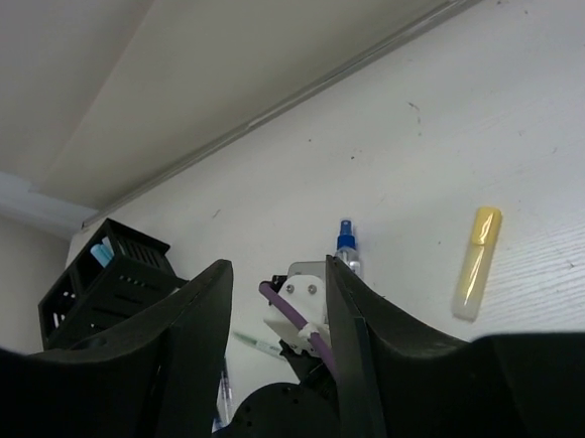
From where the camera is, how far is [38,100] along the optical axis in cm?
68.7

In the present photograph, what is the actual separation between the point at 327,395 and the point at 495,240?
277 mm

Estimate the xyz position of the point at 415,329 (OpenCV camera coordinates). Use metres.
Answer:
(0.025, 0.022, 0.080)

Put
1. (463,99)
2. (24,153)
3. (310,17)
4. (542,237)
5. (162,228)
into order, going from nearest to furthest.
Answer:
(542,237), (463,99), (310,17), (162,228), (24,153)

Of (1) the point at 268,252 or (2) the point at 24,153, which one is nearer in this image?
(1) the point at 268,252

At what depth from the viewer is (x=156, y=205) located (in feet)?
2.626

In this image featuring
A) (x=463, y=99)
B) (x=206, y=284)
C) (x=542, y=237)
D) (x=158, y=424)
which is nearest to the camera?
(x=158, y=424)

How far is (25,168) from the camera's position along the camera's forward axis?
0.853 meters

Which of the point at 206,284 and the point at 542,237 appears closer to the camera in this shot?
the point at 206,284

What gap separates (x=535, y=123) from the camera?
0.435 metres

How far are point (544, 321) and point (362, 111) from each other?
0.365 meters

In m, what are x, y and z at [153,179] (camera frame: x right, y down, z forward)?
(-0.296, -0.084, 0.849)

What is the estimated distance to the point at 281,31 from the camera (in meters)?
0.602

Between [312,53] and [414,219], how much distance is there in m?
0.340

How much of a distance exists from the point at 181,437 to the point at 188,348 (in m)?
0.017

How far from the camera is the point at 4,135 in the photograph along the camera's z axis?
0.758 meters

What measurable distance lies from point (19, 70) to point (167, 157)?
0.968ft

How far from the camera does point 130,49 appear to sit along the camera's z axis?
0.603m

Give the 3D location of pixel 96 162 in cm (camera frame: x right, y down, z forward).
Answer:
(-41.6, -12.0, 83.9)

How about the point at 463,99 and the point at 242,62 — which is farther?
the point at 242,62

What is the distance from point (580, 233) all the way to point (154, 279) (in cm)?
54.2

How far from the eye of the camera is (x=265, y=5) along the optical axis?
56.4 cm

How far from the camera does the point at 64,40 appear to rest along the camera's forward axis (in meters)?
0.589
